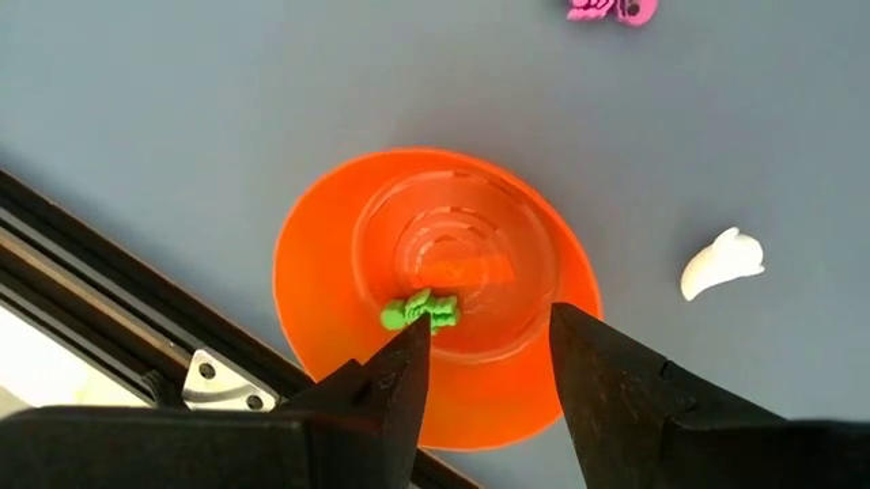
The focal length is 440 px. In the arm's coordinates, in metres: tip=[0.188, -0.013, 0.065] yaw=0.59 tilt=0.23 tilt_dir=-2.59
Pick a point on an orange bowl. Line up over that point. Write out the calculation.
Orange bowl: pixel (418, 219)
Going straight down, the gripper lands at: (507, 234)
Offset right in the picture: about -0.038 m
Offset up in the picture: about 0.004 m
Picture right, in the arm's axes = (cos(yaw), sin(yaw)) = (cos(0.59), sin(0.59)) = (0.831, 0.556)
Picture up, in the arm's axes = (-sin(yaw), cos(yaw)) = (-0.556, 0.831)
Move = offset right * picture right + offset up * picture up = -0.038 * (0.831, 0.556) + 0.004 * (-0.556, 0.831) = (-0.034, -0.018) m
Goal = tip + move = (0.188, -0.013) + (-0.034, -0.018) = (0.154, -0.031) m
Length of the move = sqrt((-0.034)^2 + (-0.018)^2) = 0.038 m
Lined up to begin with (within 0.02 m)? 0.038 >= 0.02, so no
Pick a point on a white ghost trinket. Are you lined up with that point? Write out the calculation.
White ghost trinket: pixel (726, 262)
Going straight down, the gripper lands at: (507, 234)
Offset right in the picture: about 0.078 m
Offset up in the picture: about -0.003 m
Picture right, in the arm's axes = (cos(yaw), sin(yaw)) = (cos(0.59), sin(0.59)) = (0.831, 0.556)
Picture up, in the arm's axes = (-sin(yaw), cos(yaw)) = (-0.556, 0.831)
Move = offset right * picture right + offset up * picture up = 0.078 * (0.831, 0.556) + (-0.003) * (-0.556, 0.831) = (0.066, 0.041) m
Goal = tip + move = (0.188, -0.013) + (0.066, 0.041) = (0.254, 0.028) m
Length of the move = sqrt(0.066^2 + 0.041^2) = 0.078 m
Lined up (within 0.02 m)? 0.078 >= 0.02, so no
